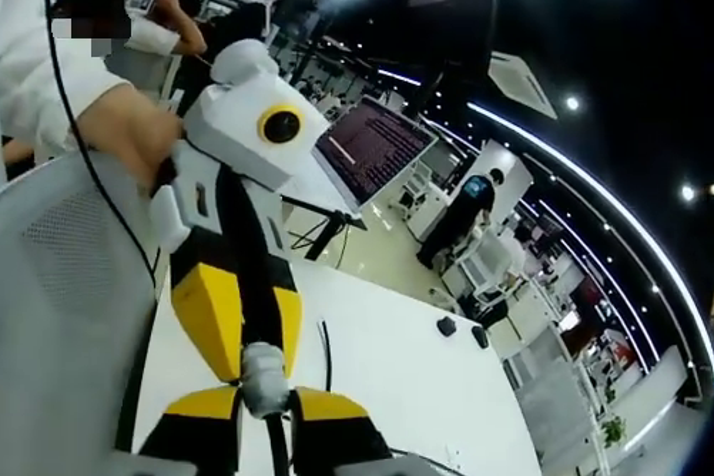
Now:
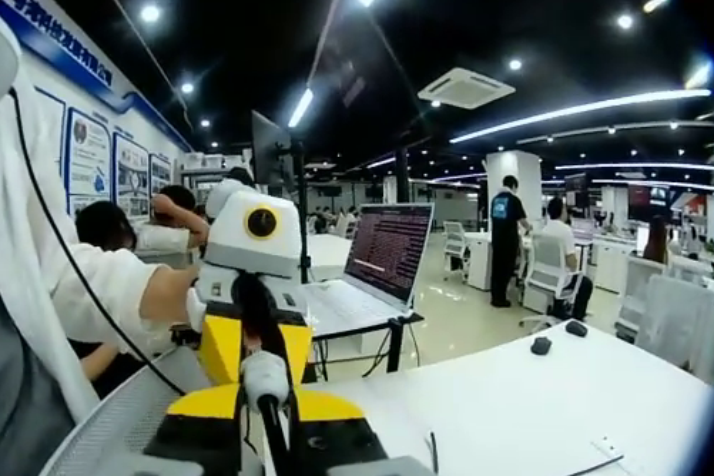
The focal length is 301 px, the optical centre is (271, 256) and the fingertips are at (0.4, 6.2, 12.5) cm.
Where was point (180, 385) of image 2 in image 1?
[107, 188]
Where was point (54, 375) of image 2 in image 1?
out of view
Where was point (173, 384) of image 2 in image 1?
[100, 183]
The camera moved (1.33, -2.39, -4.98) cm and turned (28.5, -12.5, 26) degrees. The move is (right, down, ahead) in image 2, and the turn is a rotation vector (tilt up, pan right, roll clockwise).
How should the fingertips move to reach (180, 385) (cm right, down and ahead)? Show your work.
Match in image 1: (107, 188)
Lens distortion: too large to triangulate
Estimated depth ≈ 31.5 cm
Right of the camera ≈ -10.5 cm
Down from the camera ≈ 15.0 cm
Offset = (right, down, depth) − fingertips = (-10.5, 15.0, 31.5) − (0.4, 6.2, 12.5) = (-10.9, 8.8, 19.0) cm
Between the fingers? no
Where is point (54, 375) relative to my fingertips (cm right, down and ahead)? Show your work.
Match in image 1: out of view, so can't triangulate
Estimated depth ≈ 20.2 cm
Right of the camera ≈ -19.3 cm
Down from the camera ≈ 10.6 cm
Offset = (right, down, depth) − fingertips = (-19.3, 10.6, 20.2) − (0.4, 6.2, 12.5) = (-19.7, 4.4, 7.7) cm
Between the fingers? no
